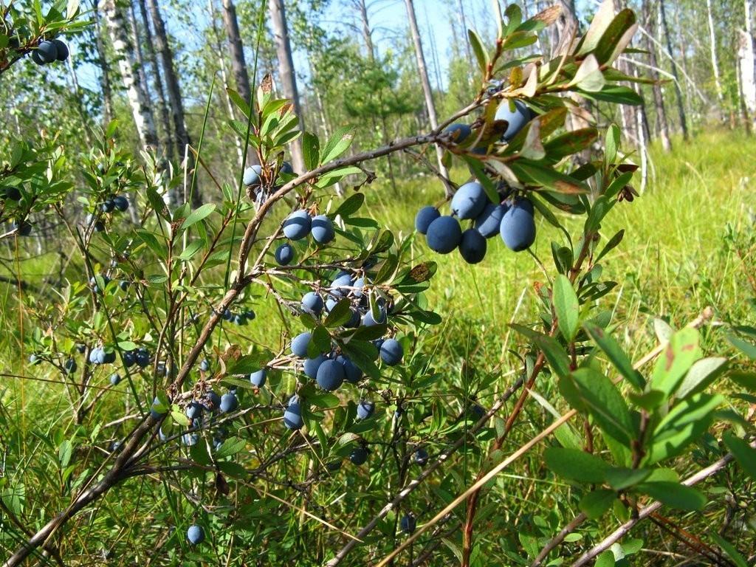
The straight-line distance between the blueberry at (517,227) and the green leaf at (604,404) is five centimetres.
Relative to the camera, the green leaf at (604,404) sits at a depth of fifteen centimetres.
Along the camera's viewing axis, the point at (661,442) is fifteen centimetres out.
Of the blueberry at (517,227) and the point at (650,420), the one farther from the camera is the blueberry at (517,227).
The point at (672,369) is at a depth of fifteen centimetres.
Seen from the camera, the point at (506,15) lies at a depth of nineteen centimetres.
